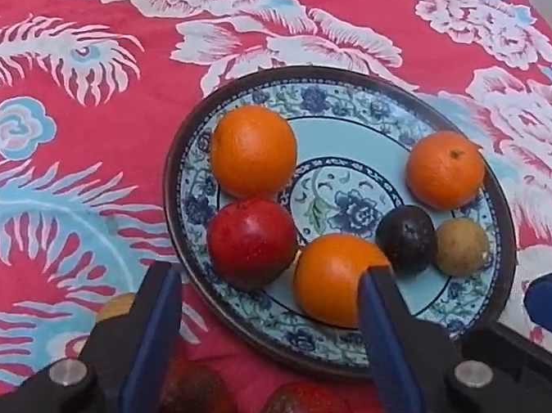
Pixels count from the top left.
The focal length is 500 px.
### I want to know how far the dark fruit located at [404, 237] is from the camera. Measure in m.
About 0.176 m.

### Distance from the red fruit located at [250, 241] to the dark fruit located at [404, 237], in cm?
About 6.0 cm.

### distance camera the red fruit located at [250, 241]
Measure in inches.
About 6.1 in.

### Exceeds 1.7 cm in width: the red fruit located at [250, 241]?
Yes.

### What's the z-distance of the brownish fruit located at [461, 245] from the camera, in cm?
About 17.8 cm.

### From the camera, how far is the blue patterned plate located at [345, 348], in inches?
About 6.3 in.

